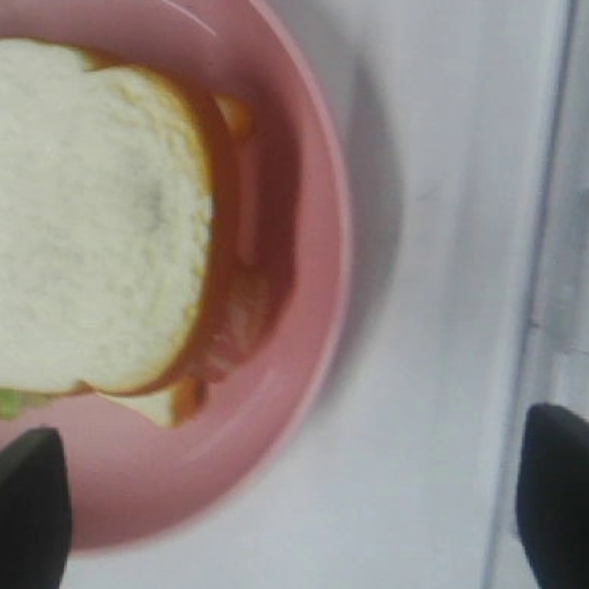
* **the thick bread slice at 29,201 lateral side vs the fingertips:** left
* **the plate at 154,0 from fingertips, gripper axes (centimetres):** 3.7 to the left, 6.7 up and 16.2 forward
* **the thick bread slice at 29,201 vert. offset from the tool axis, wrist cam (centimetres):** 1.4 up
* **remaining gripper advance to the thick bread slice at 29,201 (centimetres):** 11.0
